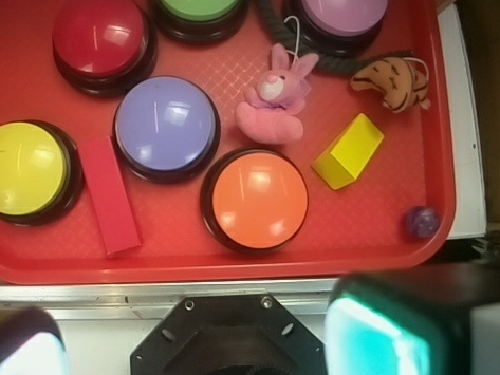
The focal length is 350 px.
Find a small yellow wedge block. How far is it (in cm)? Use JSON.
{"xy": [350, 152], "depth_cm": 27.7}
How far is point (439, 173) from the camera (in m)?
0.287
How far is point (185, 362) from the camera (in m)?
0.238
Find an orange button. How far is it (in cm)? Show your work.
Pixel: (256, 197)
Edge pixels: (200, 198), (307, 204)
Span in pixels = sqrt((307 - 200)^2 + (204 - 198)^2) = 107 px
Actual span ≈ 8.3 cm
Distance = focal length * actual span / span in pixels = 350 * 8.3 / 107 = 27.1 cm
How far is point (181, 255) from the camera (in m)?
0.293
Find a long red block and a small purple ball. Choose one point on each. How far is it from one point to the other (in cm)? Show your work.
Long red block: pixel (112, 197), depth ≈ 28.5 cm
Small purple ball: pixel (422, 222), depth ≈ 27.7 cm
Difference across the image ≈ 25.4 cm
Depth difference = 28.5 - 27.7 = 0.8 cm
Distance = sqrt(difference across the image^2 + depth difference^2) = sqrt(25.4^2 + 0.8^2) = 25.4 cm
